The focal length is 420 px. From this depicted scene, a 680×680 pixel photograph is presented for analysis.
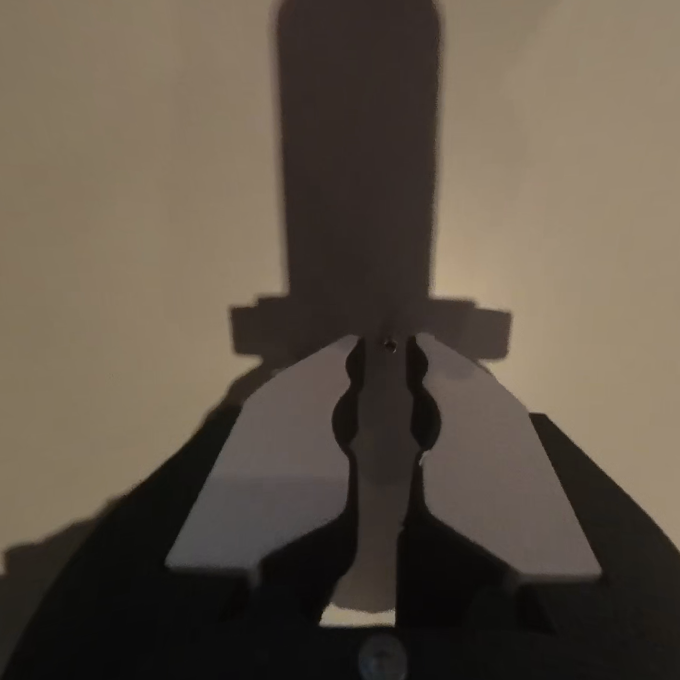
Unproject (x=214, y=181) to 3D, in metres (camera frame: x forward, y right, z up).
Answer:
(0.142, -0.038, 0.049)

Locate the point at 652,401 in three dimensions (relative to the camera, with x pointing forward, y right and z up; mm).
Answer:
(143, 116, -23)

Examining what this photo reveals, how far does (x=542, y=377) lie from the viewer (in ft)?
0.476

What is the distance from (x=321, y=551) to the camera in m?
0.066

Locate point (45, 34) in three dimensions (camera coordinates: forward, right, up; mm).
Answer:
(139, -82, 86)

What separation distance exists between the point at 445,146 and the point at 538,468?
0.102 metres

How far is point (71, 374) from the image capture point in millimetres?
161

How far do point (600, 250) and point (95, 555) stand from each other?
0.508 feet

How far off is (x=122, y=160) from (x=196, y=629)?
5.38 inches

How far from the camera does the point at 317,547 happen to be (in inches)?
2.59

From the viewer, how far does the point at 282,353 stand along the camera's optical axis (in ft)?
0.499

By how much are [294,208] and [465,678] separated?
12.9 cm

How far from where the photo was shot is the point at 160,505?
7.4 centimetres

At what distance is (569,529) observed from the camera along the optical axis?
0.207ft

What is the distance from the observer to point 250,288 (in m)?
0.148

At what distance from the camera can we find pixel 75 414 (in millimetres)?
164
